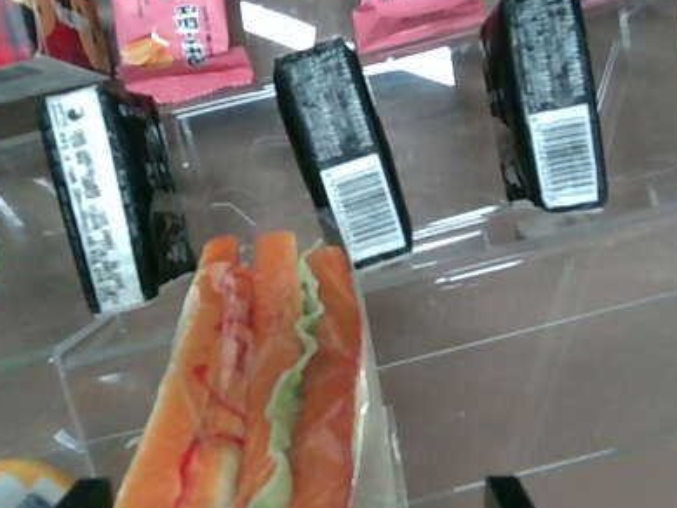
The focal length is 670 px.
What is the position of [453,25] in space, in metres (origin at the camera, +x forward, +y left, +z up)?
(0.298, -0.051, 0.102)

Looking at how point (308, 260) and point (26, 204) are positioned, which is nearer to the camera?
point (308, 260)

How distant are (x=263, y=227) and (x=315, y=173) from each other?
139 mm

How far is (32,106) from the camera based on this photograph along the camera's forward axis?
335 mm

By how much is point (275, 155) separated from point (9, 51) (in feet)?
0.450

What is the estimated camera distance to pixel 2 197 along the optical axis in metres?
0.332

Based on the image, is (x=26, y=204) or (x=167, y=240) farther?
(x=26, y=204)

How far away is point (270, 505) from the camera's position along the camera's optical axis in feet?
0.410

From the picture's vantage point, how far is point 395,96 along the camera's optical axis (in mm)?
344

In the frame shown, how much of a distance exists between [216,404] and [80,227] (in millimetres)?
99

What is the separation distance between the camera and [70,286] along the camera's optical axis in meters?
0.341

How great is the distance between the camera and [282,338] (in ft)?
0.550

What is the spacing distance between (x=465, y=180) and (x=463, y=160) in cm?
1.0

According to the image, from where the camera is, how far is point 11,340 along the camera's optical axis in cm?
35.5

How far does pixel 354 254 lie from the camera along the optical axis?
0.222 m

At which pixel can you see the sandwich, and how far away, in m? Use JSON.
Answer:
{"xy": [254, 414], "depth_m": 0.147}

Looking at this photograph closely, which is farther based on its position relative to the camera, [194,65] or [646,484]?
[646,484]

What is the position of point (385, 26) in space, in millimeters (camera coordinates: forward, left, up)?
(295, -21, 100)
